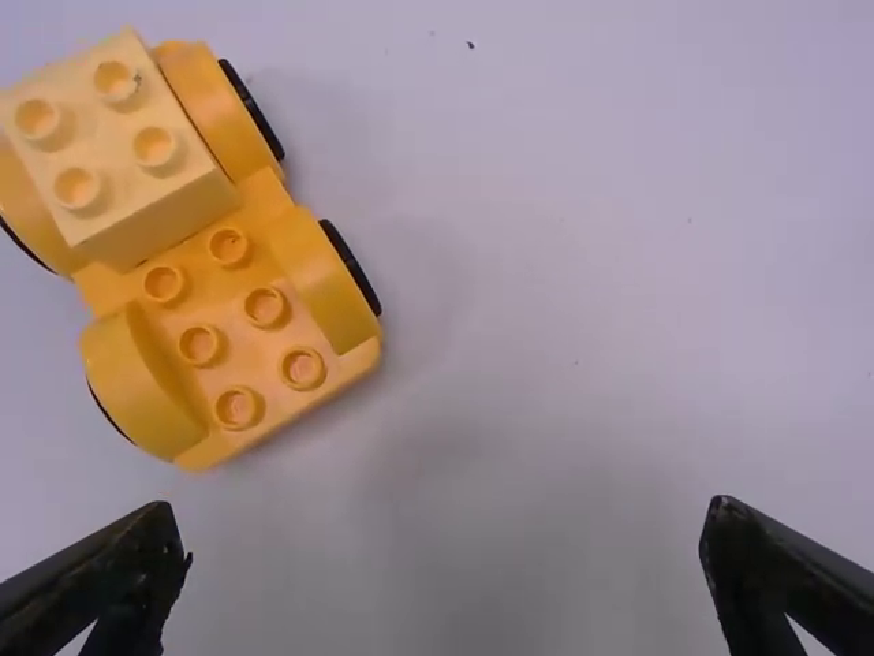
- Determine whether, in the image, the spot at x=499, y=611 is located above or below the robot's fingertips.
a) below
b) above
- a)
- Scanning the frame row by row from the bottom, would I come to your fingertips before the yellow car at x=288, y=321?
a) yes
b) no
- a)
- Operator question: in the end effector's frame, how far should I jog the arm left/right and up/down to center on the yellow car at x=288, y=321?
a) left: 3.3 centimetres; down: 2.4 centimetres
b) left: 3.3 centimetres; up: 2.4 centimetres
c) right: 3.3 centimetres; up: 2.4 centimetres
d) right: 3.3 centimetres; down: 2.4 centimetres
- b)
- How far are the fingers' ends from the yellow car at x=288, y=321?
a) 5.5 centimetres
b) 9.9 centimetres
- a)
